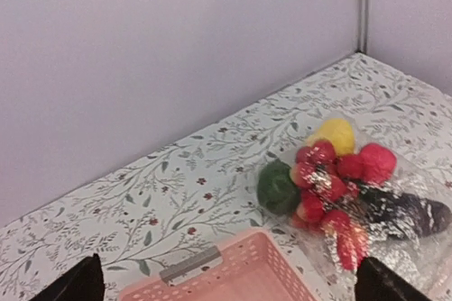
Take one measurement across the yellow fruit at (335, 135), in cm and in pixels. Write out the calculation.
Actual span ≈ 6.1 cm
Edge pixels: (317, 129), (353, 142)
Apparent span = √((353 - 317)² + (142 - 129)²) = 38 px
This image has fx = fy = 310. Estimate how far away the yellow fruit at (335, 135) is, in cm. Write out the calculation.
Distance from the camera = focal length × actual span / apparent span = 310 × 6.1 / 38 = 49.8 cm
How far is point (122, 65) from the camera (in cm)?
53.9
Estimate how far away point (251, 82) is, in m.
0.722
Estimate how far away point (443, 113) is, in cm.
58.2
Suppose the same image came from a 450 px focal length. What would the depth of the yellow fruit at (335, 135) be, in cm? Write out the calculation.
Distance from the camera = focal length × actual span / apparent span = 450 × 6.1 / 38 = 72.2 cm
